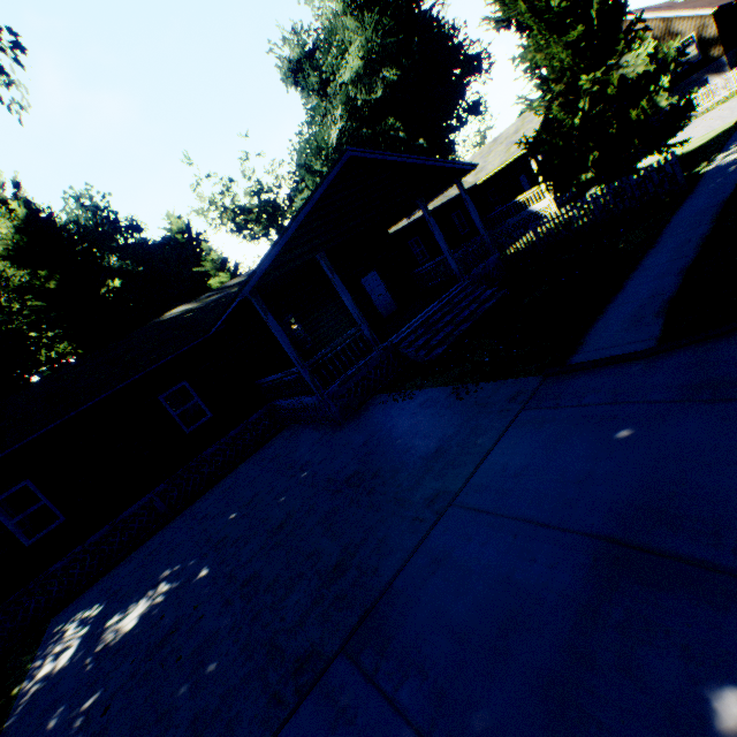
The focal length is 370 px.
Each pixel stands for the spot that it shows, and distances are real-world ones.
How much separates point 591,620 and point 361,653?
2276 millimetres

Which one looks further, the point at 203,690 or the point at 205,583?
the point at 205,583

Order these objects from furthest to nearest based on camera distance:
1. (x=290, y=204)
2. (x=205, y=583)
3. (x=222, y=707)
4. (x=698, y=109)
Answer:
1. (x=290, y=204)
2. (x=698, y=109)
3. (x=205, y=583)
4. (x=222, y=707)

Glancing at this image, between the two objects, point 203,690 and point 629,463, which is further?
point 203,690

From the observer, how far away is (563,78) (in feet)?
46.3

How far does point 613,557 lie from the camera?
318cm

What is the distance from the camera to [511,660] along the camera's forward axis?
293 centimetres

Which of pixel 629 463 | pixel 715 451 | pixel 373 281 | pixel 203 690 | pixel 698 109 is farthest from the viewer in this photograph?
pixel 698 109

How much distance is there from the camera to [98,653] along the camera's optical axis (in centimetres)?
698

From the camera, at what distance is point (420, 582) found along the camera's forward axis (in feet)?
13.7

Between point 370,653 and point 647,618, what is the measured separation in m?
2.52

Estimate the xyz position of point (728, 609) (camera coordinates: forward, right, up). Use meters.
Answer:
(2.50, 2.44, -1.64)

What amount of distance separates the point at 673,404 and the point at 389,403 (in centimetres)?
646

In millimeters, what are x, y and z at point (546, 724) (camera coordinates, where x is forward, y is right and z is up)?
(2473, 1194, -2392)

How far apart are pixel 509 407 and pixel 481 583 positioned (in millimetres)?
3365

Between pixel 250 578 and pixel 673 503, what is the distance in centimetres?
608

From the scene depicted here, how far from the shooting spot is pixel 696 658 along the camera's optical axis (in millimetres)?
2377

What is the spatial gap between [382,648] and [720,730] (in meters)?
2.58

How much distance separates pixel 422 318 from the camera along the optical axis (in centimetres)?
1266

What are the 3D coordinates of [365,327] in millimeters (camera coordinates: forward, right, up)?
(11531, -90, 1279)

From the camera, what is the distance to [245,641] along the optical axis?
4969mm

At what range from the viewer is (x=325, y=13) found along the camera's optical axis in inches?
1228

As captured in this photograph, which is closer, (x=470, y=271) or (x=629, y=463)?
(x=629, y=463)
